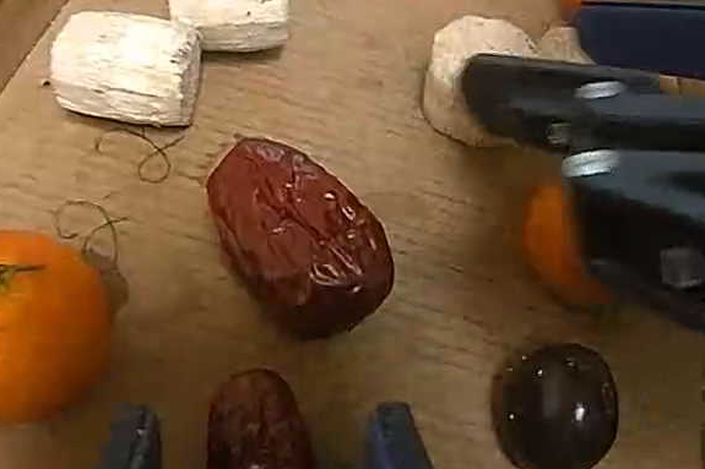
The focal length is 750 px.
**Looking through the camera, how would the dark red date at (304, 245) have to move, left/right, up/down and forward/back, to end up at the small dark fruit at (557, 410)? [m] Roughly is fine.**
right: 0.05, down: 0.03 and back: 0.01

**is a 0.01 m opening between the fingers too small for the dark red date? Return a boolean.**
true

